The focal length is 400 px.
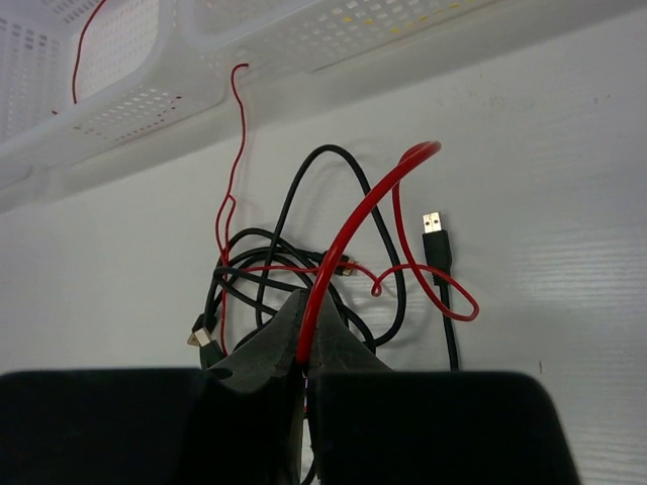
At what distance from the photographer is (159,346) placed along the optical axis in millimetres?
385

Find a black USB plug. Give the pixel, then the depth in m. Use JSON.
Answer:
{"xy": [434, 234], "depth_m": 0.260}

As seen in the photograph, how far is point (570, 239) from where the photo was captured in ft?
0.757

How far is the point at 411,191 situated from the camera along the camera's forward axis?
0.925ft

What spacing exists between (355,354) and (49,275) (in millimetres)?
548

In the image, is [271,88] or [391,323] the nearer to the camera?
[391,323]

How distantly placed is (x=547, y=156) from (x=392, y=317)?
142 mm

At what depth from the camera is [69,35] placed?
1.723 feet

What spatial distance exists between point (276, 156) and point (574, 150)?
0.222 meters

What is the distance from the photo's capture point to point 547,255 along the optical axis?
0.235 metres

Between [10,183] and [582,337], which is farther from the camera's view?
[10,183]

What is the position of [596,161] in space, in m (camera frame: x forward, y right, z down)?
(0.230, 0.158, -0.049)

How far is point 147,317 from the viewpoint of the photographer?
398 mm

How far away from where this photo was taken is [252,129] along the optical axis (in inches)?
14.34

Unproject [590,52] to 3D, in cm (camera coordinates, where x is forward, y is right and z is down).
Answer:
(23.9, 16.1, -11.7)

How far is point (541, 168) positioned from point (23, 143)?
1.412 ft

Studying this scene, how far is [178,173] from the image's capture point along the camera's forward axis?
0.405 metres

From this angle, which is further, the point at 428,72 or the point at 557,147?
the point at 428,72
